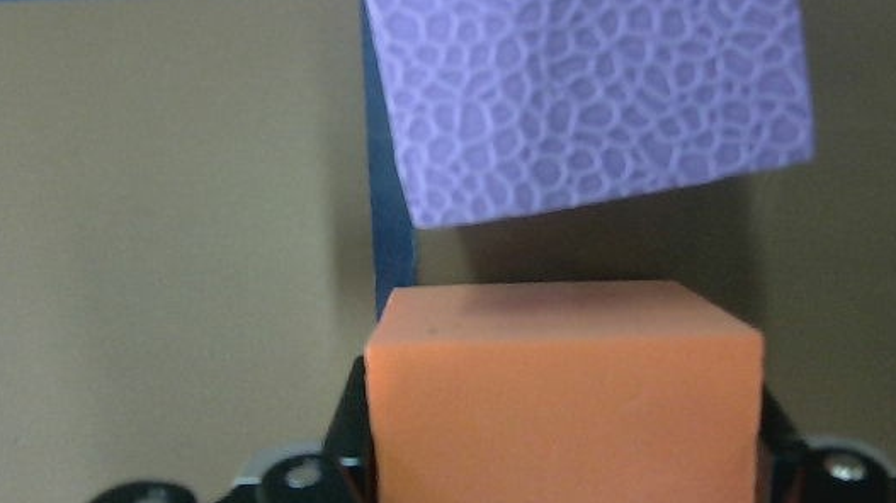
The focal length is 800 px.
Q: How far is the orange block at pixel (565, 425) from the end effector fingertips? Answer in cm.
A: 3.3 centimetres
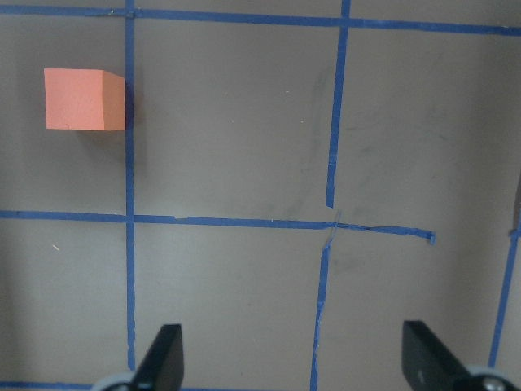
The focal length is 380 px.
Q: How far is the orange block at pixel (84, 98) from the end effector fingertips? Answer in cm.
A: 33.4 centimetres
